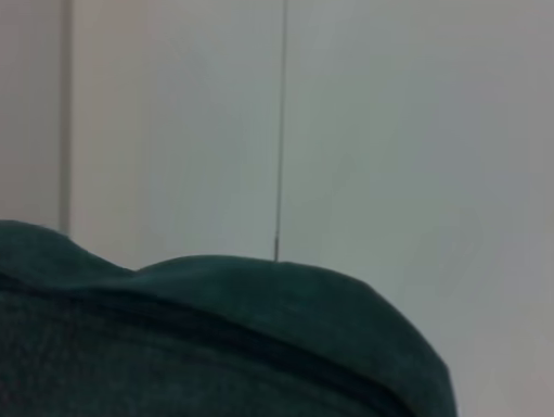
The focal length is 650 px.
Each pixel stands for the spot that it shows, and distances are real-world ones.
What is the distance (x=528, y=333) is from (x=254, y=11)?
445 millimetres

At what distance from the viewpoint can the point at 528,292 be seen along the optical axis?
1.441 ft

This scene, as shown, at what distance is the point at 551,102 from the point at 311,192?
0.27 m

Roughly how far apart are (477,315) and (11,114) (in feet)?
3.26

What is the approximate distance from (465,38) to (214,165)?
0.39 m

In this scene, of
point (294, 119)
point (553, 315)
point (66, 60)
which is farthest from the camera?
point (66, 60)

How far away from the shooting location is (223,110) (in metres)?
0.78

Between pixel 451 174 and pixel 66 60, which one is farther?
pixel 66 60

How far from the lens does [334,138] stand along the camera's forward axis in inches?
23.84

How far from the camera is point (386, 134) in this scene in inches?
21.83

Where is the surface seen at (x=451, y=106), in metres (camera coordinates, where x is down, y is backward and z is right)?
(-0.077, -0.498, 0.133)

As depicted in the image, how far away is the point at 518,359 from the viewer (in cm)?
45.3

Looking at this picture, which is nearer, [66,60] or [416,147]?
[416,147]

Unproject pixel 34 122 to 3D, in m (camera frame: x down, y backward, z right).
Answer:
(-0.158, -1.236, -0.444)

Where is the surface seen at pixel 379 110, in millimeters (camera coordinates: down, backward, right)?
(-84, -557, 88)

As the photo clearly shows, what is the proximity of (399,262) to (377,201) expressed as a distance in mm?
58

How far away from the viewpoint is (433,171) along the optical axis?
0.52m

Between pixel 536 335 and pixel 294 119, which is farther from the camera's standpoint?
pixel 294 119

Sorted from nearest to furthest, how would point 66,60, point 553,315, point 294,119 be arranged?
point 553,315 → point 294,119 → point 66,60

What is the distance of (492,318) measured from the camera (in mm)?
470

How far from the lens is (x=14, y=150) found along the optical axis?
1223 millimetres

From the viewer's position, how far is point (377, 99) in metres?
0.56

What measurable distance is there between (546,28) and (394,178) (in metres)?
0.17
